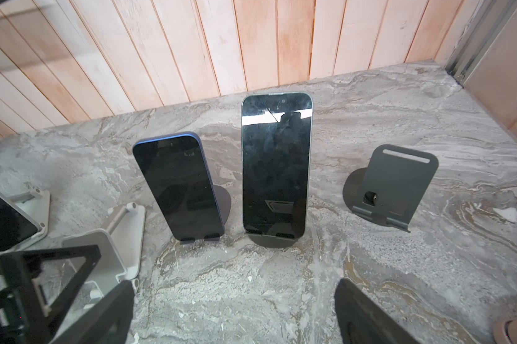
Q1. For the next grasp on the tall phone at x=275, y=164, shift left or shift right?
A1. Right

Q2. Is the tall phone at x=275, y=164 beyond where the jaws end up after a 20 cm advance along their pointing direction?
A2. Nope

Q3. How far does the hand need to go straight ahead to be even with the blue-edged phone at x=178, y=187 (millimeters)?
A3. 143 mm

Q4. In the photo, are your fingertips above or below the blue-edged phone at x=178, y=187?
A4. Below

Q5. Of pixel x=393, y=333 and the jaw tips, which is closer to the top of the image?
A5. The jaw tips

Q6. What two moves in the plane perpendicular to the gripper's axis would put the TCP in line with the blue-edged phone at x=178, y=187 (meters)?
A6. 0.059 m left, then 0.032 m down

